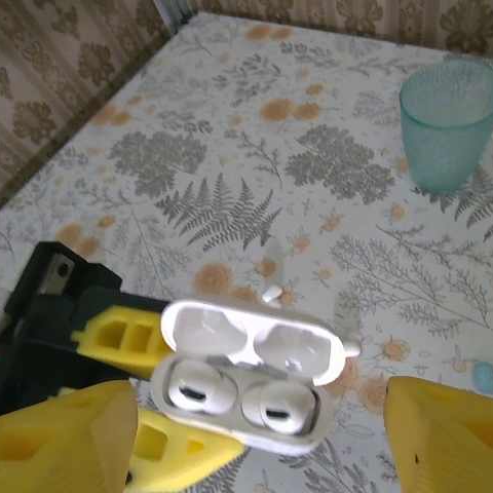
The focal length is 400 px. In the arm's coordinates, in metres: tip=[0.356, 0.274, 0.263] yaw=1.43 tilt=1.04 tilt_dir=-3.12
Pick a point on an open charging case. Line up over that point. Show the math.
Open charging case: at (244, 373)
Spot straight below the gripper: (289, 422)
Error right in the image ≈ -0.013 m
Error up in the image ≈ 0.016 m
Image right, in the arm's axes = (cos(yaw), sin(yaw)) = (cos(1.43), sin(1.43)) = (0.140, 0.990)
Image up, in the arm's axes = (-sin(yaw), cos(yaw)) = (-0.990, 0.140)
Move = error right · image right + error up · image up = -0.013 · (0.140, 0.990) + 0.016 · (-0.990, 0.140) = (-0.018, -0.011) m
Target = tip + move = (0.356, 0.274) + (-0.018, -0.011) = (0.338, 0.263) m
Length of the move = √((-0.018)² + (-0.011)²) = 0.021 m
Lined up before the move (within 0.02 m)? 0.021 ≥ 0.02, so no
